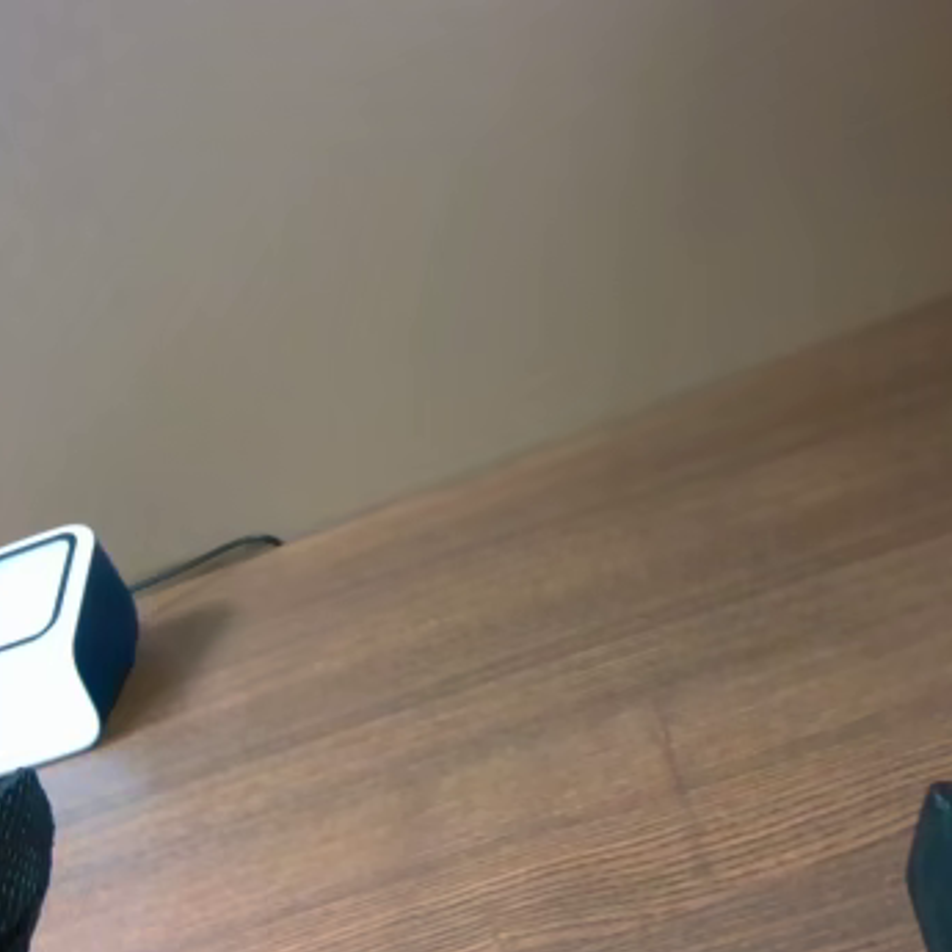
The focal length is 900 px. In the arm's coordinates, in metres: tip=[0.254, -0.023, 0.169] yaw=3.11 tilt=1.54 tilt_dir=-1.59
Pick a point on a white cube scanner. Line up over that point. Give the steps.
White cube scanner: pixel (31, 671)
Going straight down, the gripper lands: below the picture
Error right in the picture: about -0.296 m
Error up in the picture: about 0.306 m
Picture right, in the arm's axes = (cos(yaw), sin(yaw)) = (cos(3.11), sin(3.11)) = (-1.000, 0.032)
Picture up, in the arm's axes = (-sin(yaw), cos(yaw)) = (-0.032, -1.000)
Move = error right * picture right + error up * picture up = -0.296 * (-1.000, 0.032) + 0.306 * (-0.032, -1.000) = (0.286, -0.315) m
Target = tip + move = (0.254, -0.023) + (0.286, -0.315) = (0.540, -0.338) m
Length of the move = sqrt(0.286^2 + (-0.315)^2) = 0.425 m
Lined up before moving (within 0.02 m)? 0.425 >= 0.02, so no
